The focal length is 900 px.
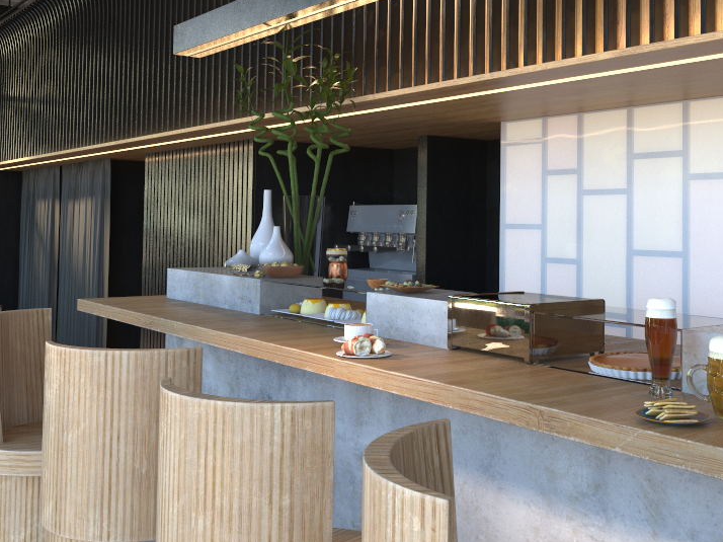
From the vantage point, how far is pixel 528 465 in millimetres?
2592

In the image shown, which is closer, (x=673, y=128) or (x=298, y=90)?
(x=673, y=128)

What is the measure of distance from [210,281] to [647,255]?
2072 millimetres

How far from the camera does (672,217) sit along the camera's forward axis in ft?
13.3

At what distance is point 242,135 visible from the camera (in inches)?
241

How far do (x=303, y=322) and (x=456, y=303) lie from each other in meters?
0.96

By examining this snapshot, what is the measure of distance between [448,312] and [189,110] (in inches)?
146

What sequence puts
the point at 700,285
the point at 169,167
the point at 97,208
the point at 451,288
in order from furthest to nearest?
the point at 97,208, the point at 169,167, the point at 451,288, the point at 700,285

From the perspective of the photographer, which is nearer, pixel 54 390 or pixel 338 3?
pixel 54 390

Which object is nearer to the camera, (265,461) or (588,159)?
(265,461)

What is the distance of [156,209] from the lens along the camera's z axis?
25.7 feet

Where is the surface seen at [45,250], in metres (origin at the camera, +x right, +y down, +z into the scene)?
(-3.47, -0.24, 10.28)

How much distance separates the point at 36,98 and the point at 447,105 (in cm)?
596

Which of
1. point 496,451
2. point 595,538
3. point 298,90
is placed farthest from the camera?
point 298,90

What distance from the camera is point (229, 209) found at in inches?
263

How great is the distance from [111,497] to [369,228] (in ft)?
13.8

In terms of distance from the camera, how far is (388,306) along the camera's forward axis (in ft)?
10.3

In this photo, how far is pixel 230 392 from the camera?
4168 millimetres

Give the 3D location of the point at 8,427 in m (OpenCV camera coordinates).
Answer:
(-1.23, 0.54, 3.34)

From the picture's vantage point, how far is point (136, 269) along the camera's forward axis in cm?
911

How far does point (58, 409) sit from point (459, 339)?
115cm

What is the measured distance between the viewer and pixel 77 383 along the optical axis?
241 cm

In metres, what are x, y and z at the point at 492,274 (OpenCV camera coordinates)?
(0.90, 0.02, 6.12)
